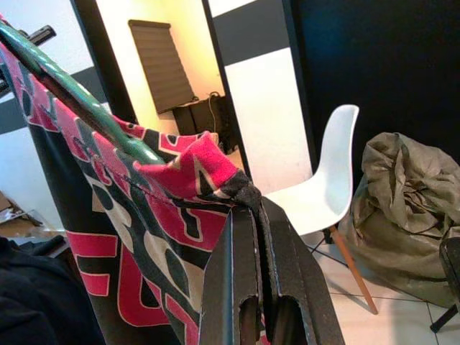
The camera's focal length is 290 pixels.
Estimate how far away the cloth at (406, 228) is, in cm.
104.6
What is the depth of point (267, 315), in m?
0.070
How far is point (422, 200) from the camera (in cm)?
95.6
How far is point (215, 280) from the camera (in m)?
0.071
